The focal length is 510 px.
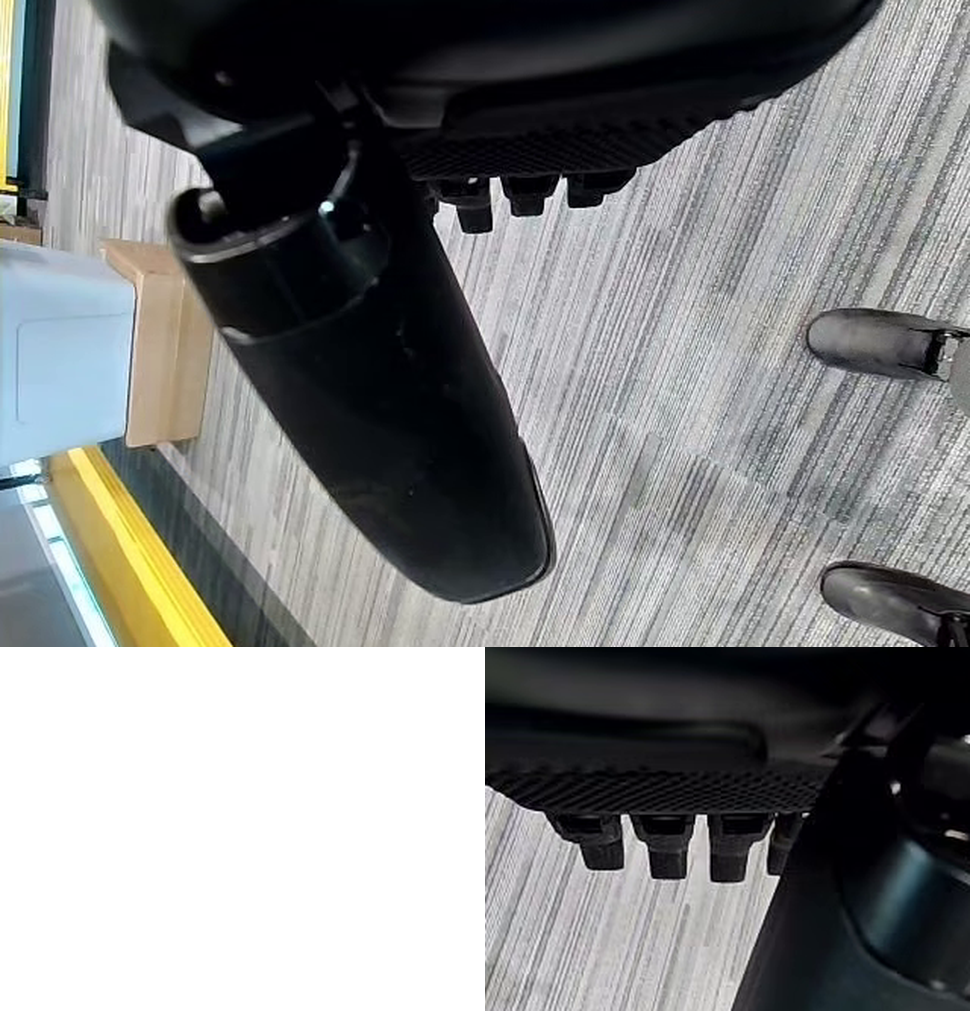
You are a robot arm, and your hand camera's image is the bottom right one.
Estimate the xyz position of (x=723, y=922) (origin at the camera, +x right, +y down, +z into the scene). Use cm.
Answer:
(-0.6, 16.0, 86.5)

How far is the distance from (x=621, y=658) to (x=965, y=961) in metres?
0.045

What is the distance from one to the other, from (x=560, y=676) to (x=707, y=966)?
0.809 m

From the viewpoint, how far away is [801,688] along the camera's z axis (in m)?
0.054

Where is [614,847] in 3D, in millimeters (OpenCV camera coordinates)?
(-31, 5, 142)

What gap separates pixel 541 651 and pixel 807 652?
24 mm

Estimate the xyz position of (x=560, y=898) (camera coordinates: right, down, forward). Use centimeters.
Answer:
(-21.9, 9.2, 66.1)

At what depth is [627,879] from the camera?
0.732 m

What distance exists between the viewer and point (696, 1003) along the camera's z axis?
794mm

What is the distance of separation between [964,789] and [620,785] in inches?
1.93

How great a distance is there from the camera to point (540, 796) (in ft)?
0.286

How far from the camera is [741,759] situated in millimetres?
64

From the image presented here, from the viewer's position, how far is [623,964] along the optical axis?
0.706 metres

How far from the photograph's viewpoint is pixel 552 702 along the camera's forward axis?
0.178ft

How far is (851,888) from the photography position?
0.057 metres

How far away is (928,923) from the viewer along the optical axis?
52mm

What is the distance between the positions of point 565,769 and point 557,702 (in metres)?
0.014
